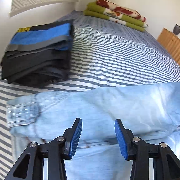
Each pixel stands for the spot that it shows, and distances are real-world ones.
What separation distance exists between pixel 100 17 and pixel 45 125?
143.9 cm

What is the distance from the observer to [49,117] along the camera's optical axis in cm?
18.2

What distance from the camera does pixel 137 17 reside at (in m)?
0.954

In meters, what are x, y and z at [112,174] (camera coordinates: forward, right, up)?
(0.144, 0.045, -0.186)

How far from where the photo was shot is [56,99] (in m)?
0.198

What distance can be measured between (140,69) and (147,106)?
0.704 ft

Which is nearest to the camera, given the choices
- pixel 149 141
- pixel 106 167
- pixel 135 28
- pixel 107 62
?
pixel 106 167

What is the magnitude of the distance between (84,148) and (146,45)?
0.969 meters

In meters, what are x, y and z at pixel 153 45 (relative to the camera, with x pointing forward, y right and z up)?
(0.817, 0.705, 0.520)

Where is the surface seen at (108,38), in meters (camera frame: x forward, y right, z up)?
(0.561, 0.114, 0.344)

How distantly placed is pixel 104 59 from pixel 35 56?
291mm

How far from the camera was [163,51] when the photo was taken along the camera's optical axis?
81.4 cm

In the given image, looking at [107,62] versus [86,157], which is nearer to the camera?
[86,157]

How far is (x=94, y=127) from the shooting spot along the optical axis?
19.8 cm

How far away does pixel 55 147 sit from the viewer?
60 millimetres

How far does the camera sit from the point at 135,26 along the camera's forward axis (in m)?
1.065

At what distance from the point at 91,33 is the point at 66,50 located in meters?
0.421

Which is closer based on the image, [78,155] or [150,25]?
[78,155]

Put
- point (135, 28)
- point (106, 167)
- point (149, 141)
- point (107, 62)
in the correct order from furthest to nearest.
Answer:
point (135, 28), point (107, 62), point (149, 141), point (106, 167)

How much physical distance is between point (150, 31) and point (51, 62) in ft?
5.845

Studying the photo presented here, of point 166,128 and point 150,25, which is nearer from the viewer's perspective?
point 166,128

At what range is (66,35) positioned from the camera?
236mm

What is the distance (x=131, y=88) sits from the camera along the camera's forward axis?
329mm
